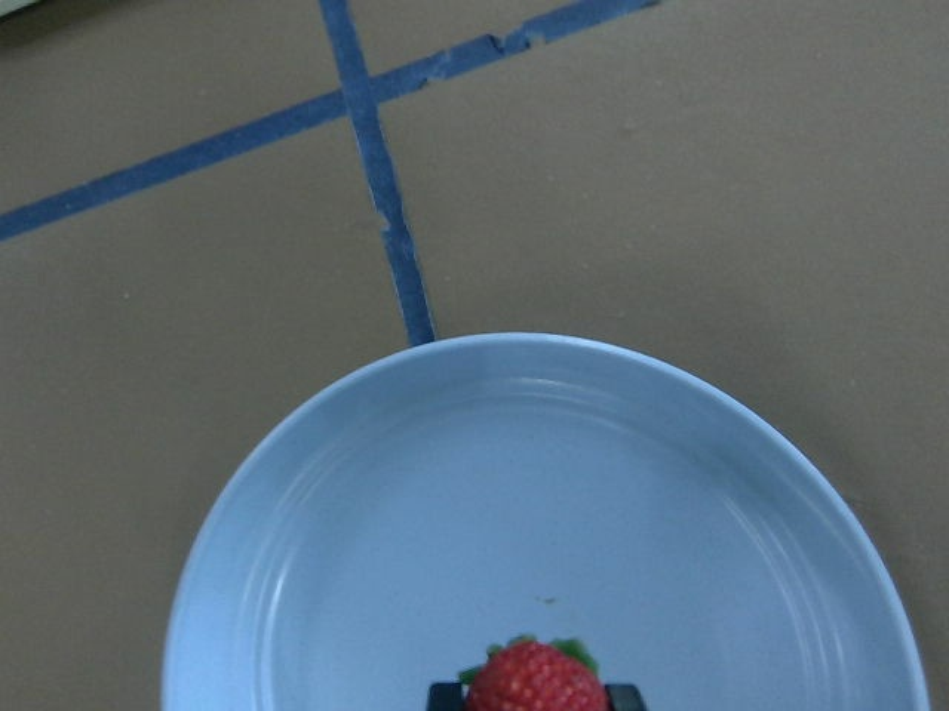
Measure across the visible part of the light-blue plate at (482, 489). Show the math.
Physical size ≈ 17.4 cm
Opposite edges: (206, 522), (856, 522)
Size in the image = 856 - 206 = 650 px
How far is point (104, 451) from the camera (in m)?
0.236
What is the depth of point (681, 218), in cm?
20.7
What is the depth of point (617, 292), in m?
0.208
